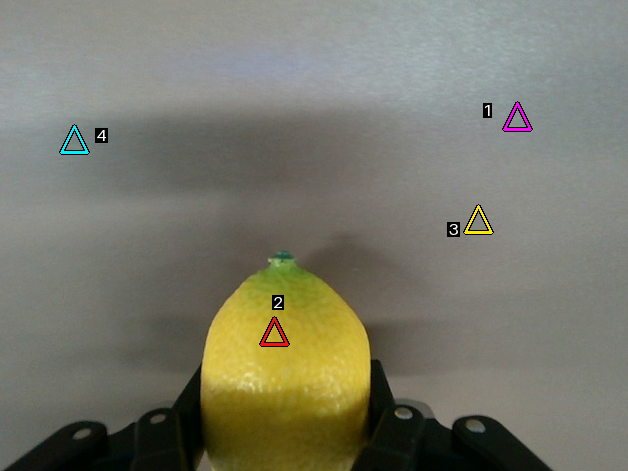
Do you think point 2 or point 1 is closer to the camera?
point 2
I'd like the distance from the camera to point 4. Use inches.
5.8 inches
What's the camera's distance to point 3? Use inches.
5.9 inches
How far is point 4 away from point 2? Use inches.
4.4 inches
